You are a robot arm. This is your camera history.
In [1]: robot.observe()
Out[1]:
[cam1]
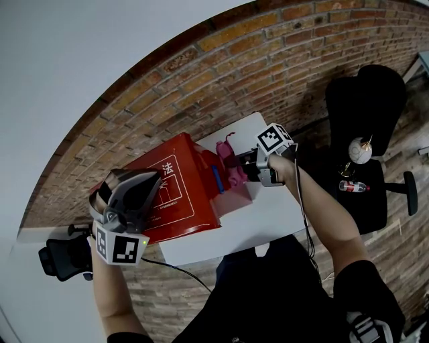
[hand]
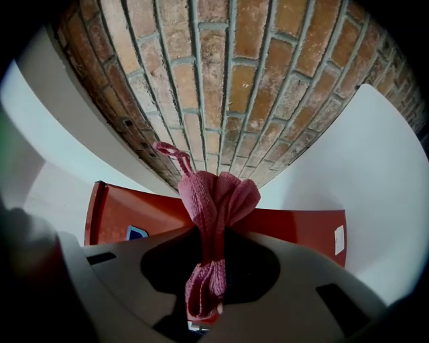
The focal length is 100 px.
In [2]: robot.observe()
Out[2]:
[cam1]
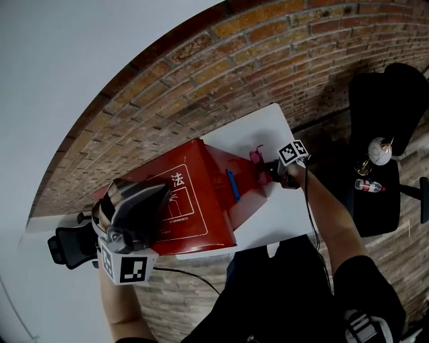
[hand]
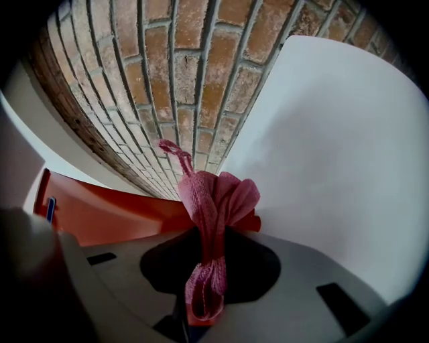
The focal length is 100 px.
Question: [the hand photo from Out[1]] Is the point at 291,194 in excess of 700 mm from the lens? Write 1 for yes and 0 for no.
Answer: 0

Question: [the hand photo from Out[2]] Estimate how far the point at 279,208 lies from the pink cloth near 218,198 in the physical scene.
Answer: Best guess: 82 mm.

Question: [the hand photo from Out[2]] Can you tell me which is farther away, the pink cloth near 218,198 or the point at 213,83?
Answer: The farther one is the point at 213,83.

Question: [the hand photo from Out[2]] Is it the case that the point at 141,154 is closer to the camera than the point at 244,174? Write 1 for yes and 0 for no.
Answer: 0

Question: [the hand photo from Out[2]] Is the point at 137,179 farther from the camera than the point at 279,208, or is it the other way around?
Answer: My answer is the point at 137,179.

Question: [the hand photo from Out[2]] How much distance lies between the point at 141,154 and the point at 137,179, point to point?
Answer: The distance is about 471 mm.

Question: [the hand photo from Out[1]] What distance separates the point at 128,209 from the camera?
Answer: Roughly 124 mm.

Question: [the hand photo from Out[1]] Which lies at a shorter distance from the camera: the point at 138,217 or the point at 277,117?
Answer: Looks like the point at 138,217.

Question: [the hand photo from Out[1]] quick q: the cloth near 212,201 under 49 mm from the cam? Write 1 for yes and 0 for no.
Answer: 0

